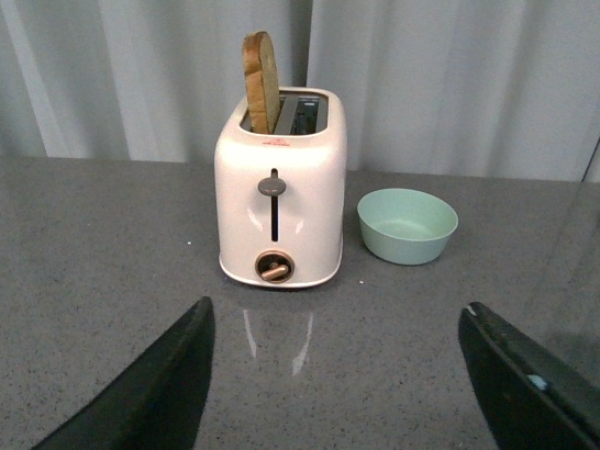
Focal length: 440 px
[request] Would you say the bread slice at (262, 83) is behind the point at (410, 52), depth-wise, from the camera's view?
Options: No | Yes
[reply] No
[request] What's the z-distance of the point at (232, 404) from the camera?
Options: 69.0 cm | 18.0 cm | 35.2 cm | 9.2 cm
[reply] 35.2 cm
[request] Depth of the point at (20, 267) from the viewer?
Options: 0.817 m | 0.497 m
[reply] 0.497 m
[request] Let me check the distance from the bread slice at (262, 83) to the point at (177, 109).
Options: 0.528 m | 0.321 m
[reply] 0.321 m
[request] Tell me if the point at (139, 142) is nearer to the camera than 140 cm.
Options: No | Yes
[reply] Yes
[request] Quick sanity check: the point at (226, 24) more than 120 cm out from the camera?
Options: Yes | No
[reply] No
